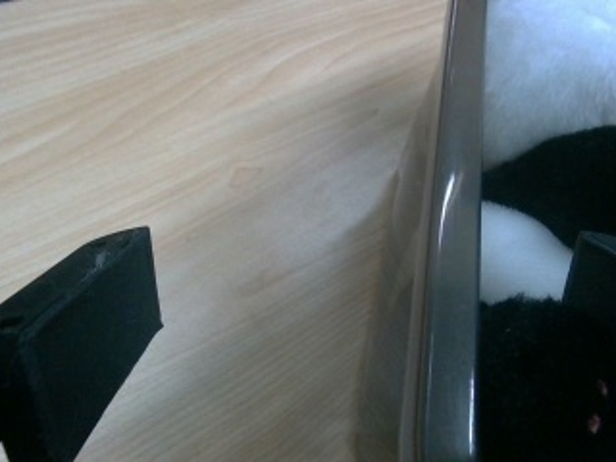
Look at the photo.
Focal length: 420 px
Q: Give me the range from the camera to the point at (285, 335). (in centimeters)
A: 19.7 cm
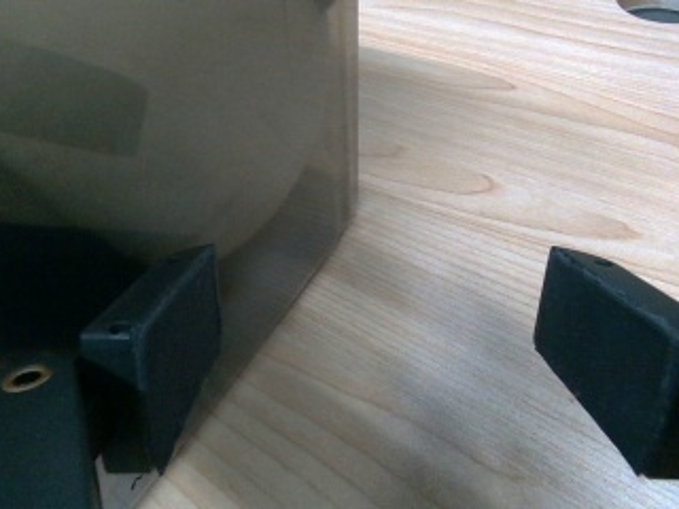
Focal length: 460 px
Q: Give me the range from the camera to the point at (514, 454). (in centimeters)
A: 12.3 cm
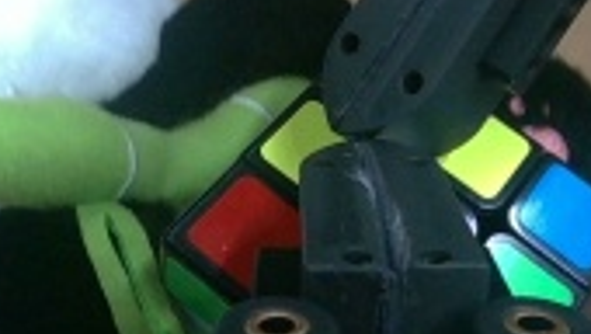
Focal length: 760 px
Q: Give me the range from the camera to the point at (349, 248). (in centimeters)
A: 7.8 cm
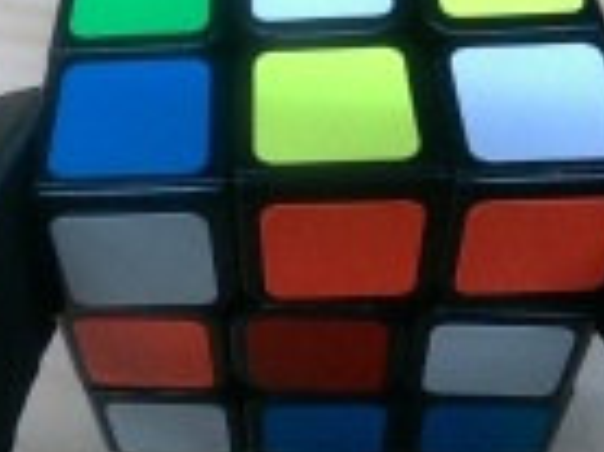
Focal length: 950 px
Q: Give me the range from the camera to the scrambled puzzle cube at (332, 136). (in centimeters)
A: 8.2 cm
